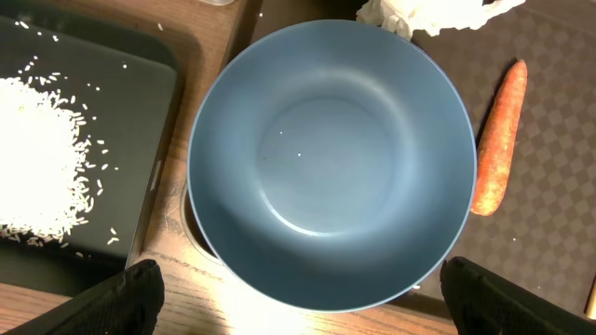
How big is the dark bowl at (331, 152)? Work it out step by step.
Actual size ~ 20.0 cm
Opposite edges: (297, 305), (366, 26)
Size in pixels = sqrt((366 - 297)**2 + (305 - 26)**2) = 287 px
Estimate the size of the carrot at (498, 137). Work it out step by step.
Actual size ~ 12.9 cm
Opposite edges: (483, 215), (512, 66)
Size in pixels = sqrt((512 - 483)**2 + (215 - 66)**2) = 152 px
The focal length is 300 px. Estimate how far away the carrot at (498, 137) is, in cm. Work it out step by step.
Depth = focal length * actual size / size in pixels = 300 * 12.9 / 152 = 25.5 cm
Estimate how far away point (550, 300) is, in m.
0.282
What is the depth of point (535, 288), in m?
0.280
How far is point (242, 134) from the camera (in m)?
0.233
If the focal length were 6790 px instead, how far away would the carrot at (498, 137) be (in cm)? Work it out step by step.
Depth = focal length * actual size / size in pixels = 6790 * 12.9 / 152 = 576.3 cm
